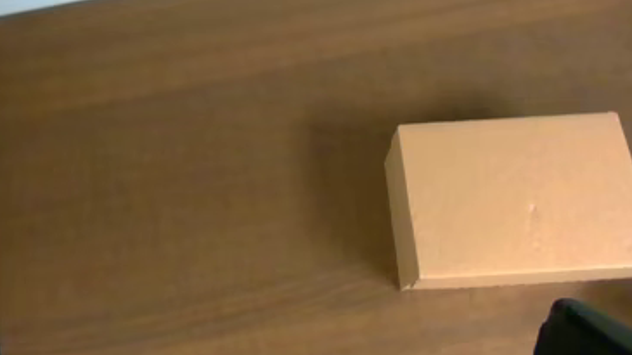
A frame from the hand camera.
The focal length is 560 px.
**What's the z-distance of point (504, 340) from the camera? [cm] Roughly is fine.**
Point (504, 340) sits about 55 centimeters away.

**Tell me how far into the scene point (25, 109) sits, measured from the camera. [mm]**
It's roughly 619 millimeters from the lens.

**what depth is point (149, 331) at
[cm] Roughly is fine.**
Close to 54 centimeters.

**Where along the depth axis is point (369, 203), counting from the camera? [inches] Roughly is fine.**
Depth: 23 inches.

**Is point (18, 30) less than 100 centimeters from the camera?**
Yep.

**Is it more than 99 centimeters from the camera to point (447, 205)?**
Nope.

